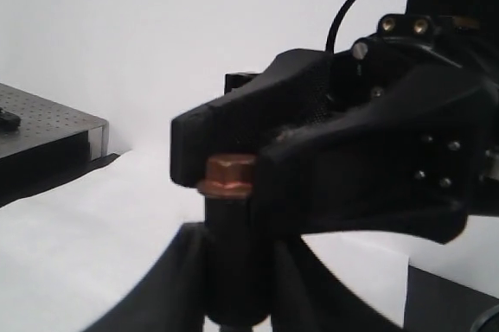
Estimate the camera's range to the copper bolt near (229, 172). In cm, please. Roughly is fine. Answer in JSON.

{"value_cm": 10}

